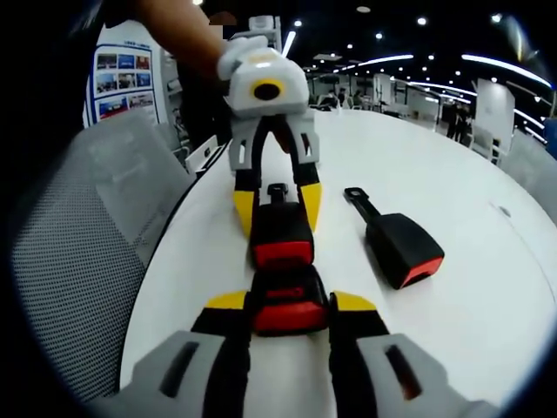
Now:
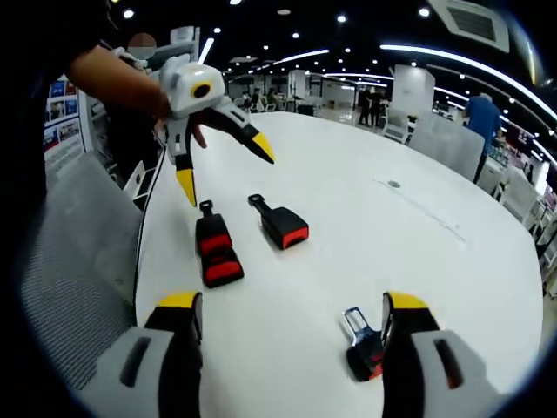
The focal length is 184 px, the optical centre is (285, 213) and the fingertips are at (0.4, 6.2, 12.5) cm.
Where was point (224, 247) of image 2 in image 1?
[297, 263]
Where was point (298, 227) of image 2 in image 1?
[432, 257]
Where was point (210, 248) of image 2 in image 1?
[271, 258]
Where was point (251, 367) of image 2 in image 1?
out of view
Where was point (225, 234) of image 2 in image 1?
[304, 240]
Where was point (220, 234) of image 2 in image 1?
[294, 239]
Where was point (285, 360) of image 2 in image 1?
out of view
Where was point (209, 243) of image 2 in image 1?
[271, 250]
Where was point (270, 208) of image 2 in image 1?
[378, 212]
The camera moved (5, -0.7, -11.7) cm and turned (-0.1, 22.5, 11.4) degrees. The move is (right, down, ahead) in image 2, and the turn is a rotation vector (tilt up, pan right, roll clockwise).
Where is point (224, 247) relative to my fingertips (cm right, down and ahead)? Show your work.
Same point in image 1: (297, 263)
Lens distortion: small
Without the rotation = (297, 263) rotated by (0.1, -22.5, -11.4) degrees = (233, 269)
Shift in y = 269 - 247 = 22 px
Pixels from centre = 269 - 213 = 56 px
Depth = (focal length * move down - pixels from centre * move ahead) / shift = (184 * (-0.7) - 56 * (-11.7)) / 22 = (-128.8 - (-655.2)) / 22 = 526.4 / 22 = 23.9 cm
Right of the camera ≈ -8.4 cm
Down from the camera ≈ 4.7 cm
Offset = (right, down, depth) - fingertips = (-8.4, 4.7, 23.9) - (0.4, 6.2, 12.5) = (-8.8, -1.5, 11.4) cm
Between the fingers? no
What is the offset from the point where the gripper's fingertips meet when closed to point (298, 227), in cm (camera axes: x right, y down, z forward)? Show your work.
Same point in image 1: (432, 257)
Lens distortion: too large to triangulate
Estimated depth ≈ 25.6 cm
Right of the camera = (x - centre x) * depth / focal length = (298 - 285) * 25.6 / 184 = 1.8 cm
Down from the camera = (y - centre y) * depth / focal length = (227 - 213) * 25.6 / 184 = 1.9 cm
Offset = (right, down, depth) - fingertips = (1.8, 1.9, 25.6) - (0.4, 6.2, 12.5) = (1.4, -4.3, 13.1) cm
Between the fingers? no
